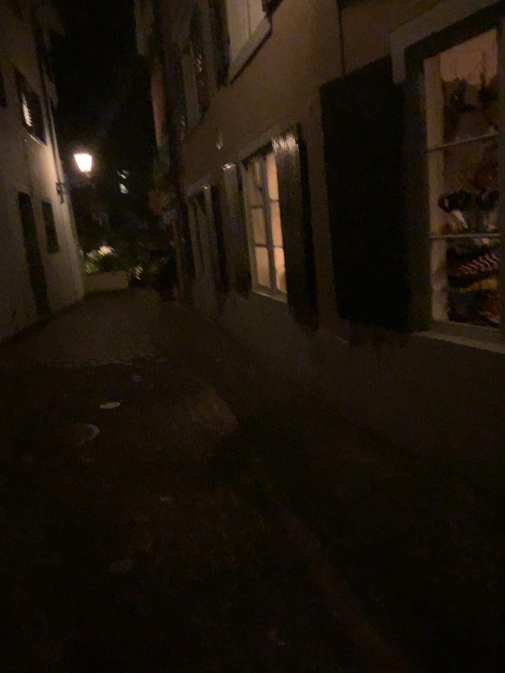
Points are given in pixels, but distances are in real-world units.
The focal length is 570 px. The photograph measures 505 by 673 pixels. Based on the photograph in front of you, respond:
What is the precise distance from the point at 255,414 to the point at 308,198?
1799mm

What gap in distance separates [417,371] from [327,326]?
1.09 meters

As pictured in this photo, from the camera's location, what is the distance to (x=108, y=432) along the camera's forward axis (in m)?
4.70

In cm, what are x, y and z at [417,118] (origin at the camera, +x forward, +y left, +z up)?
(311, -91, 120)

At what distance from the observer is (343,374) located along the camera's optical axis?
423 cm

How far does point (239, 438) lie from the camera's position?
4.24 meters

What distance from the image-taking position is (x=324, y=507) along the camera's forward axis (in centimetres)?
305

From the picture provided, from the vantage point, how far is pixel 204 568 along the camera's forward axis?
2648 millimetres

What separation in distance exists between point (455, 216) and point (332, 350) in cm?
152

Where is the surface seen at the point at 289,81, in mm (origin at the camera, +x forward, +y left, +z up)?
(4382, -291, 1979)

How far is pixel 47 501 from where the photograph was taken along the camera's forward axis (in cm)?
355

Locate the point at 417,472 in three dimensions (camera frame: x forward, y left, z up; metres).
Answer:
(3.27, -0.95, -0.78)

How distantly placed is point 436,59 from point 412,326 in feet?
5.03

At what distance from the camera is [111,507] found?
11.0 ft

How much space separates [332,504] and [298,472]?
0.48 metres

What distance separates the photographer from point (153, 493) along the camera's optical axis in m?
3.48

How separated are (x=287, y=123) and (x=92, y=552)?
11.2ft

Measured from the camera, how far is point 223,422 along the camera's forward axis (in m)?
4.64
